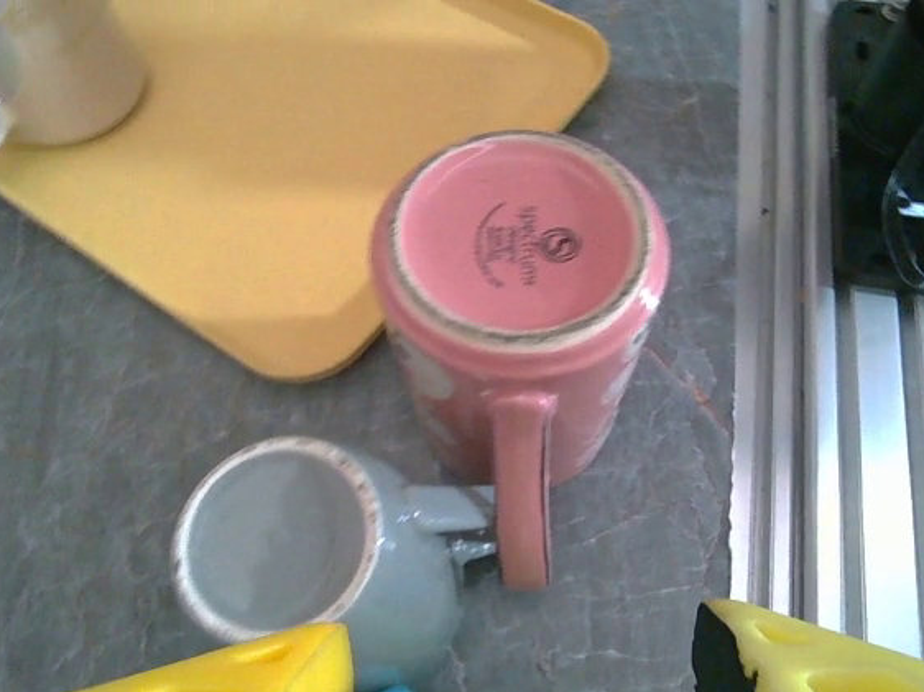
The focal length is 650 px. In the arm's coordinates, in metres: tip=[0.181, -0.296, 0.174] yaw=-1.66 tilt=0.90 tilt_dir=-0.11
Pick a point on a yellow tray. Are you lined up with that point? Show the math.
Yellow tray: at (232, 198)
Spot straight below the gripper: (512, 679)
Error right in the image ≈ -0.144 m
Error up in the image ≈ 0.226 m
Image right, in the arm's axes = (cos(yaw), sin(yaw)) = (cos(-1.66), sin(-1.66)) = (-0.089, -0.996)
Image up, in the arm's axes = (-sin(yaw), cos(yaw)) = (0.996, -0.089)
Move = error right * image right + error up * image up = -0.144 * (-0.089, -0.996) + 0.226 * (0.996, -0.089) = (0.238, 0.123) m
New position = tip + move = (0.181, -0.296) + (0.238, 0.123) = (0.419, -0.173) m
Length of the move = sqrt(0.238^2 + 0.123^2) = 0.268 m
Lined up (within 0.02 m)? 0.268 >= 0.02, so no
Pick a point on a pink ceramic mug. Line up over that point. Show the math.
Pink ceramic mug: at (522, 245)
Spot straight below the gripper: (512, 679)
Error right in the image ≈ 0.002 m
Error up in the image ≈ 0.109 m
Image right, in the arm's axes = (cos(yaw), sin(yaw)) = (cos(-1.66), sin(-1.66)) = (-0.089, -0.996)
Image up, in the arm's axes = (-sin(yaw), cos(yaw)) = (0.996, -0.089)
Move = error right * image right + error up * image up = 0.002 * (-0.089, -0.996) + 0.109 * (0.996, -0.089) = (0.108, -0.012) m
New position = tip + move = (0.181, -0.296) + (0.108, -0.012) = (0.289, -0.308) m
Length of the move = sqrt(0.108^2 + (-0.012)^2) = 0.109 m
Already lined up (within 0.02 m)? 0.109 >= 0.02, so no
